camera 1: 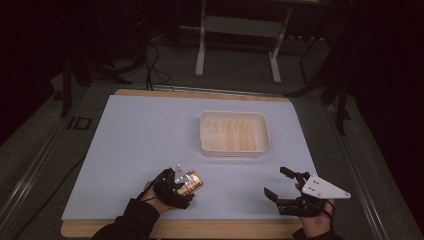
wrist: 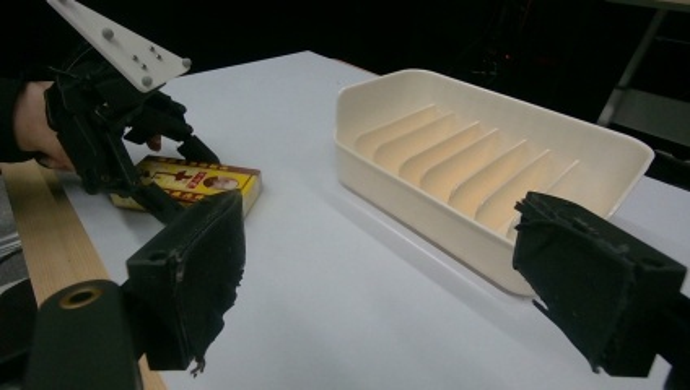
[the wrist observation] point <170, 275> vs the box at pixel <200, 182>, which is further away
The box at pixel <200, 182>.
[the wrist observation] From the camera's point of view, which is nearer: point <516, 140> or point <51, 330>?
Point <51, 330>.
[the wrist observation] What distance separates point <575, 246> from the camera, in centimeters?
7.5 cm.
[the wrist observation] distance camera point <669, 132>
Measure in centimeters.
138.7 cm.
